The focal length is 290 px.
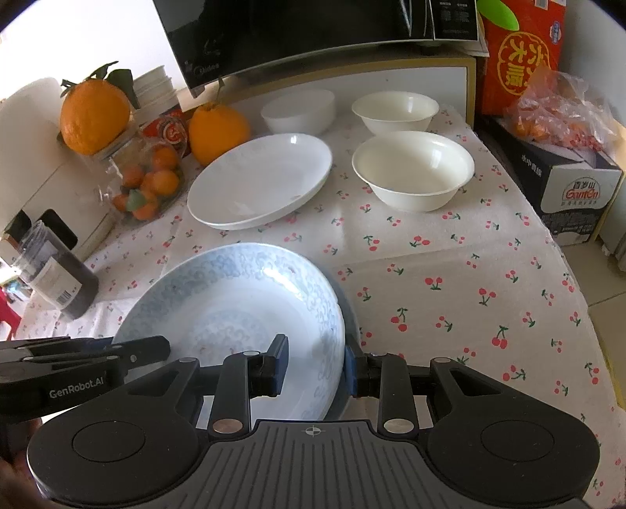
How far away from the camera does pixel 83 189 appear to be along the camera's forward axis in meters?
0.317

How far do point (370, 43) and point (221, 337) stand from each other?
412mm

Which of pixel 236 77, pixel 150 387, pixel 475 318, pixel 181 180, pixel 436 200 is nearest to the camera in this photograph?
pixel 150 387

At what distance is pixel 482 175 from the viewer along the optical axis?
0.898ft

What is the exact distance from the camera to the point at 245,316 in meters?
0.189

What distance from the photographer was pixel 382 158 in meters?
0.289

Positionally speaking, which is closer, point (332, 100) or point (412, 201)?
point (412, 201)

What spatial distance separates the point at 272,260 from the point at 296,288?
2.7 cm

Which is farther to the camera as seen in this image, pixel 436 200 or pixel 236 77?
pixel 236 77

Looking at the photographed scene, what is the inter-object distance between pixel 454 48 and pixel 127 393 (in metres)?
0.608

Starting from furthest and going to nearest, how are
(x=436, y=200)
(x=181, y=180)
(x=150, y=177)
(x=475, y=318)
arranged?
(x=181, y=180) → (x=150, y=177) → (x=436, y=200) → (x=475, y=318)

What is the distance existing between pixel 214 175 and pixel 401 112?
0.278 m

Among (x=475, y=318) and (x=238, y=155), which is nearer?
(x=475, y=318)

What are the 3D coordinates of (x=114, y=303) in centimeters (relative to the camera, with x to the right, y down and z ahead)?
(-23.2, 3.9, 28.1)

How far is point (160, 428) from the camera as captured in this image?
51 millimetres

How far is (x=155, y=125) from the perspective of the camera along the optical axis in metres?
0.363

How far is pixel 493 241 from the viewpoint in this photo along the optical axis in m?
0.222

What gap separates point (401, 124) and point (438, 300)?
22.1 centimetres

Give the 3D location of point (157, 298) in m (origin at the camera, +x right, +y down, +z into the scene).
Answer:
(-0.116, 0.021, 0.194)

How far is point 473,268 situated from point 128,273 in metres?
0.369

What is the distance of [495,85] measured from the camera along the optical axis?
0.455 metres

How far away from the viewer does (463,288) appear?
0.206 metres

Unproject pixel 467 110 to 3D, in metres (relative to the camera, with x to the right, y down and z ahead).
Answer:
(0.282, -0.294, 0.425)
